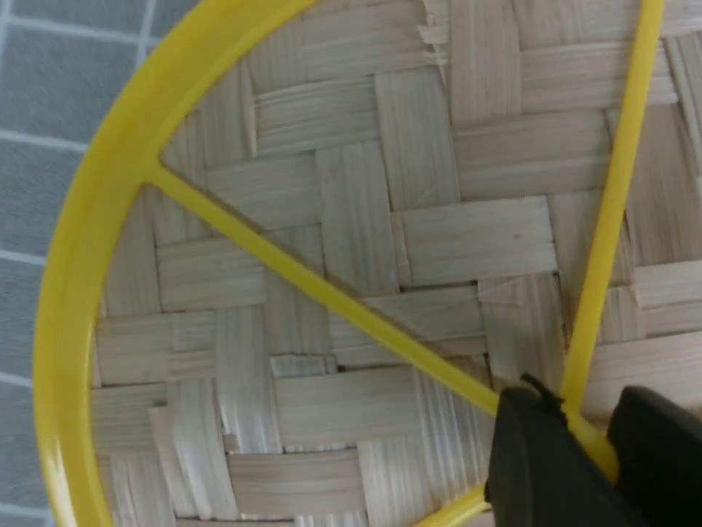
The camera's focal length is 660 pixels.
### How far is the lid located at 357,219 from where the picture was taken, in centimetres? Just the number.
12.8

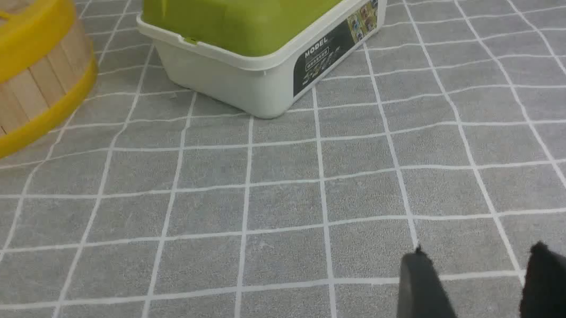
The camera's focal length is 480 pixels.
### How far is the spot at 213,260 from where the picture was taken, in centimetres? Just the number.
26.7

